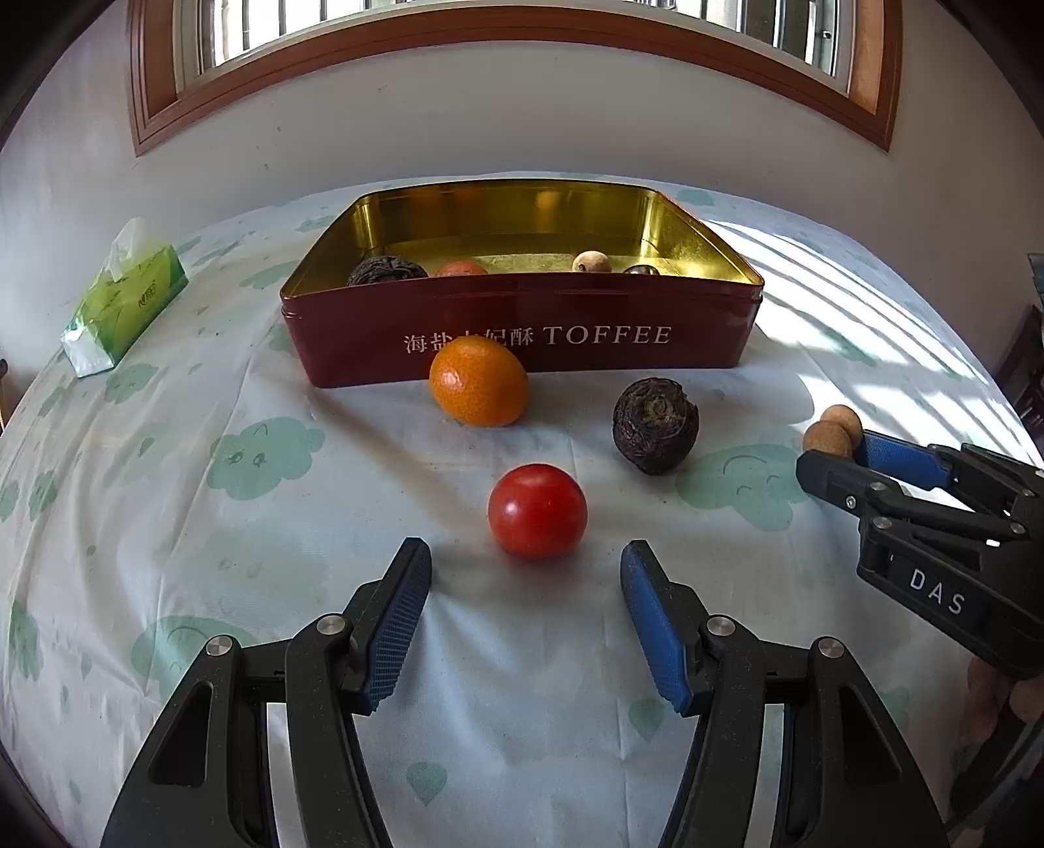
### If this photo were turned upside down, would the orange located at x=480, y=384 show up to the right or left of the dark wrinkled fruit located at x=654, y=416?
Right.

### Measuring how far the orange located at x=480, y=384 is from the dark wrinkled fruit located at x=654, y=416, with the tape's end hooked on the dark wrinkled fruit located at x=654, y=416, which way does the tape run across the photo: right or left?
Left.

